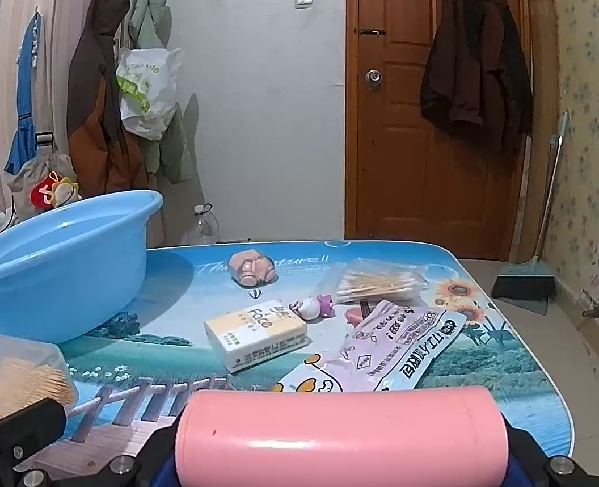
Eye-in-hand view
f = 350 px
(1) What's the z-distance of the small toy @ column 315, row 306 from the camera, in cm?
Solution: Its depth is about 25.1 centimetres.
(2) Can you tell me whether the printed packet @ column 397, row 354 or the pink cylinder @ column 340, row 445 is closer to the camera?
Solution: The pink cylinder sits closer.
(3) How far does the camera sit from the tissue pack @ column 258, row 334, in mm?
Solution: Maybe 209 millimetres.
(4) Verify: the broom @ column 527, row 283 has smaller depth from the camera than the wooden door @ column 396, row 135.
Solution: yep
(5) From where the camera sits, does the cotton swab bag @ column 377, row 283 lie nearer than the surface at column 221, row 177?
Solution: yep
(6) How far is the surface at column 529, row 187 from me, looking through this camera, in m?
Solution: 1.329 metres, roughly.
